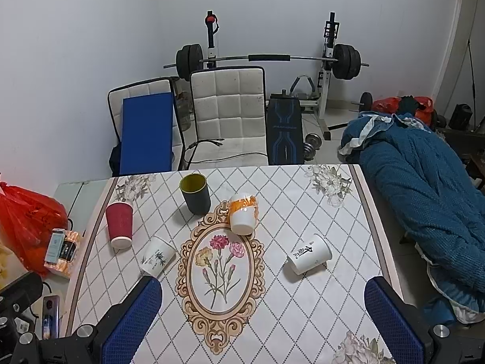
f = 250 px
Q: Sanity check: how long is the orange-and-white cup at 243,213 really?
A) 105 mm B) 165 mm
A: A) 105 mm
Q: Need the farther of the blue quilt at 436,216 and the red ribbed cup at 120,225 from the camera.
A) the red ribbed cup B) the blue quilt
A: B) the blue quilt
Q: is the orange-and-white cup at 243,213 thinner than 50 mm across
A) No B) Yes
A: A) No
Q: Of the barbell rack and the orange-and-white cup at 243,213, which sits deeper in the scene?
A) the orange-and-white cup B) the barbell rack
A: B) the barbell rack
